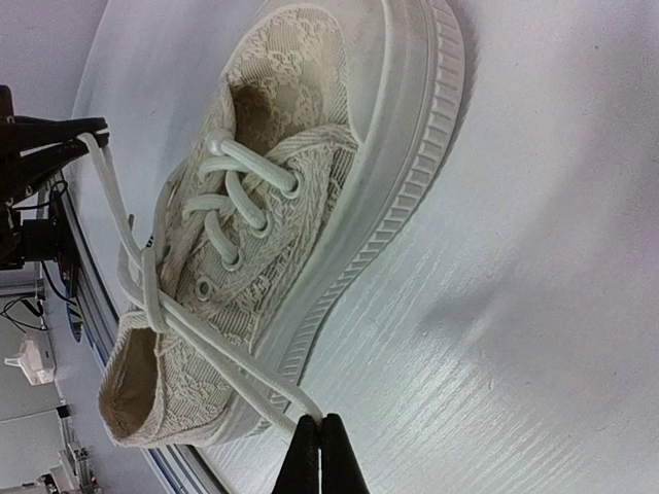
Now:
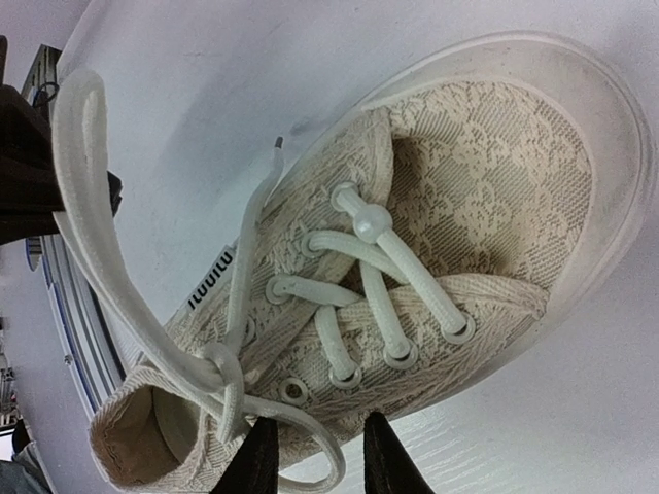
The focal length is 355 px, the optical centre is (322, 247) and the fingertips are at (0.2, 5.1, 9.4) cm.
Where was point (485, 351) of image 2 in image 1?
[318, 193]
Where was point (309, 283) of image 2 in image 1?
[197, 200]
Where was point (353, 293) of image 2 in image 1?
[223, 195]
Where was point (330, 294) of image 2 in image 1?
[210, 202]
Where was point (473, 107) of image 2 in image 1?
[265, 41]
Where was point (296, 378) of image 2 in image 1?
[203, 275]
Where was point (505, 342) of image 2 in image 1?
[333, 180]
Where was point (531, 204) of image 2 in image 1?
[322, 76]
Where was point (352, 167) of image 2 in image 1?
[214, 119]
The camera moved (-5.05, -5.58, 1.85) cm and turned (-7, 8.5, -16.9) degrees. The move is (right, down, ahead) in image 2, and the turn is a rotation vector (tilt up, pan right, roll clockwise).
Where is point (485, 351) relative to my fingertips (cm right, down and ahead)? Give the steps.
Same point in image 1: (318, 193)
Lens distortion: large, but it has little effect on this depth
With the camera's turn undone = (318, 193) rotated by (7, -8.5, 16.9) degrees = (288, 141)
Disparity in y = 141 - 351 = -210 px
Pixels from centre = 141 - 247 = -106 px
Depth = (focal length * move down - pixels from centre * move ahead) / disparity = (355 * (-5.58) - (-106) * 1.85) / (-210) = (-1980.9 - (-196.1)) / (-210) = -1784.8 / (-210) = 8.5 cm
Right of the camera: about 4.3 cm
Down from the camera: about 2.7 cm
From the fingertips = (right, down, depth) - fingertips = (4.3, 2.7, 8.5) - (0.2, 5.1, 9.4) = (4.1, -2.4, -0.9) cm
Would closing now pinch that exact spot? no
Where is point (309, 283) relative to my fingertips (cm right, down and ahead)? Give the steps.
Same point in image 1: (197, 200)
Lens distortion: small
With the camera's turn undone = (197, 200) rotated by (7, -8.5, 16.9) degrees = (158, 105)
Disparity in y = 105 - 283 = -178 px
Pixels from centre = 105 - 247 = -142 px
Depth = (focal length * move down - pixels from centre * move ahead) / disparity = (355 * (-5.58) - (-142) * 1.85) / (-178) = (-1980.9 - (-262.7)) / (-178) = -1718.2 / (-178) = 9.7 cm
Right of the camera = (x - centre x) * depth / focal length = (309 - 322) * 9.7 / 355 = -0.4 cm
Down from the camera = (y - centre y) * depth / focal length = (283 - 247) * 9.7 / 355 = 1.0 cm
From the fingertips = (right, down, depth) - fingertips = (-0.4, 1.0, 9.7) - (0.2, 5.1, 9.4) = (-0.6, -4.1, 0.3) cm
Would closing now pinch that exact spot? no
